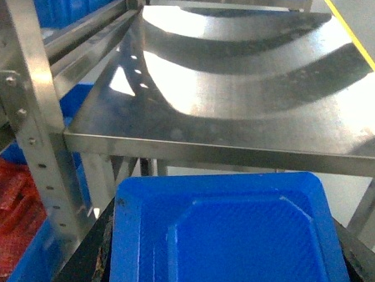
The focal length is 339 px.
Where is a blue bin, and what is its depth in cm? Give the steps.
Pixel: (227, 254)
Edges: (112, 246), (339, 246)
Apparent span = 339 - 112 = 227 px
True span ≈ 4.6 cm
Distance from the camera = focal length · true span / apparent span = 339 · 4.6 / 227 = 6.9 cm
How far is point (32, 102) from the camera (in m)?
0.432
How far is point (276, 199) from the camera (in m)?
0.070
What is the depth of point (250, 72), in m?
0.681
